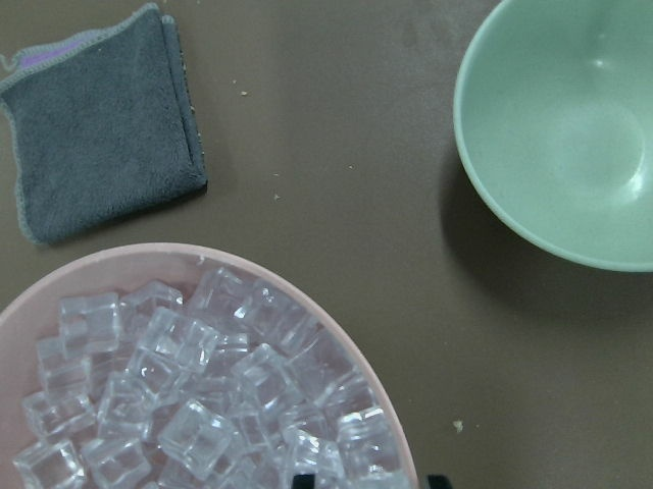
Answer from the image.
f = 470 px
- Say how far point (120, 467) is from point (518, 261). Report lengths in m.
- Approx. 0.219 m.
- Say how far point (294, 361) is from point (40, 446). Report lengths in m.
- Approx. 0.130 m.
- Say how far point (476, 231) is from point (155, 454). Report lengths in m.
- Approx. 0.193 m.
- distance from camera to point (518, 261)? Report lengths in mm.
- Approx. 246 mm.
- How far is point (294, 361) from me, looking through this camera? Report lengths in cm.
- Approx. 20.2 cm.
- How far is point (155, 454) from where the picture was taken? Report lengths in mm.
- Approx. 218 mm.
